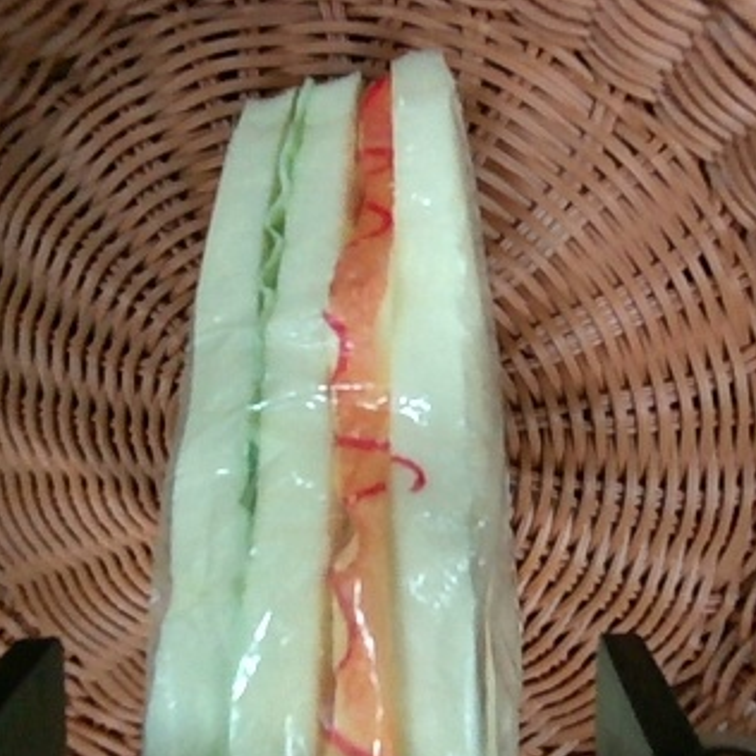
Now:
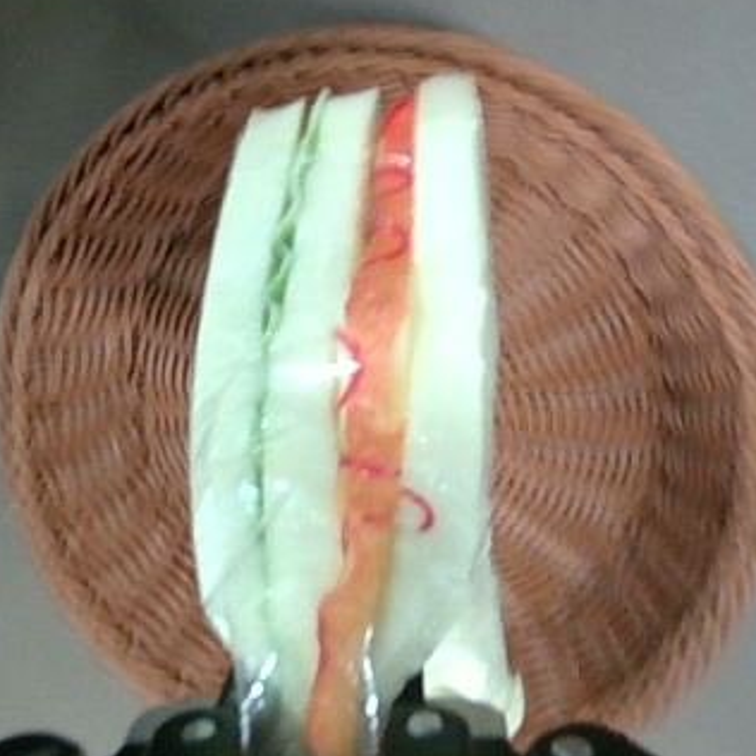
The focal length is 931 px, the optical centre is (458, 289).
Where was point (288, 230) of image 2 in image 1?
moved
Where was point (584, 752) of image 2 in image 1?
on the gripper
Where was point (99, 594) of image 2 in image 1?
out of view
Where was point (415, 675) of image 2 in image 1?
on the gripper
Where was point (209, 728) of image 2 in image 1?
on the gripper
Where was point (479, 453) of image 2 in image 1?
moved
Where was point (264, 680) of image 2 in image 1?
on the gripper
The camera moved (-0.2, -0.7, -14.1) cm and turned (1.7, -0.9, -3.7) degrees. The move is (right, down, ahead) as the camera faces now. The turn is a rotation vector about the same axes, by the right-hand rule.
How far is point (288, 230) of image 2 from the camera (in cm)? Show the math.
Same point in image 1: it moved, so can't triangulate
Depth ≈ 16.1 cm
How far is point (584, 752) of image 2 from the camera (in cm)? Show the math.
Same point in image 1: it moves with the camera, so can't triangulate
Depth ≈ 10.6 cm
